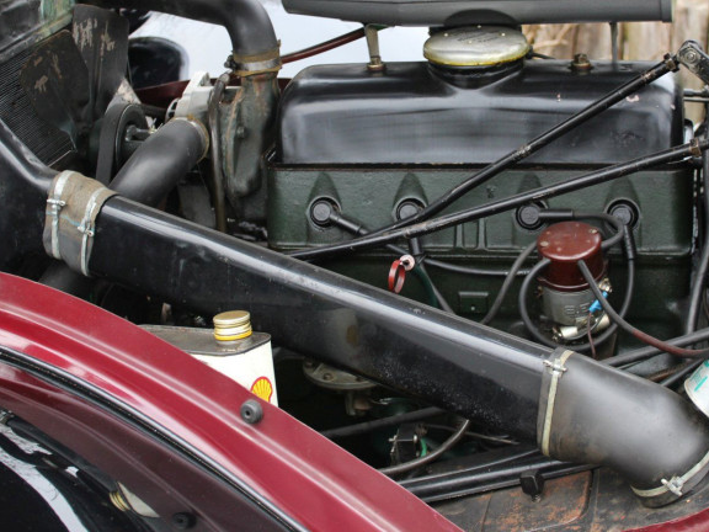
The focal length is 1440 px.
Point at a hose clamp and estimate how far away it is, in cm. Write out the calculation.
Pixel: (552, 395)
Edge pixels: (543, 453), (561, 351)
Size in the image = sqrt((561 - 543)^2 + (453 - 351)^2) = 104 px
Actual size: about 9.8 cm
Depth = focal length * actual size / size in the image = 1440 * 9.8 / 104 = 135.7 cm
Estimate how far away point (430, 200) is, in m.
1.640
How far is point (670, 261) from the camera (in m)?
1.599
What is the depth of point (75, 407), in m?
1.274
